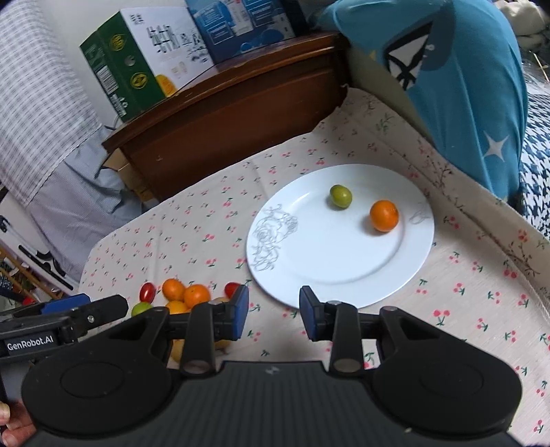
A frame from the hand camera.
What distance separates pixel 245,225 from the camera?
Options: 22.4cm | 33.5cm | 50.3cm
33.5cm
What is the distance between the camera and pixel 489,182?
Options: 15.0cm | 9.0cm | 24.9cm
15.0cm
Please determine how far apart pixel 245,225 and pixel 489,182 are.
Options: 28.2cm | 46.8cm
28.2cm
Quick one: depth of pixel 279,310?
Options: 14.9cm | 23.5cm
23.5cm
